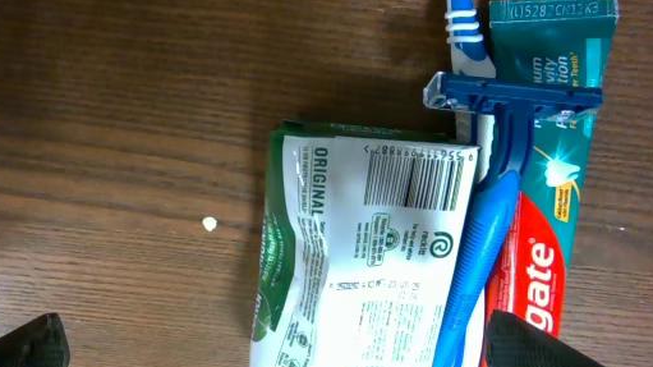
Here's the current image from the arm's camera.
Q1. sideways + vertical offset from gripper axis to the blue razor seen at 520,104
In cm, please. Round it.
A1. right by 7 centimetres; up by 5 centimetres

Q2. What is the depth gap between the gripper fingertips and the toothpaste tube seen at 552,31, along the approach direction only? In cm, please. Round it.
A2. about 5 centimetres

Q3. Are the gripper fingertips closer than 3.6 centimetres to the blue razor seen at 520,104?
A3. no

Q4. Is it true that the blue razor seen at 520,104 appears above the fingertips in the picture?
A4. yes

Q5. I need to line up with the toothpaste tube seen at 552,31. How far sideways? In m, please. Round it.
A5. right by 0.08 metres

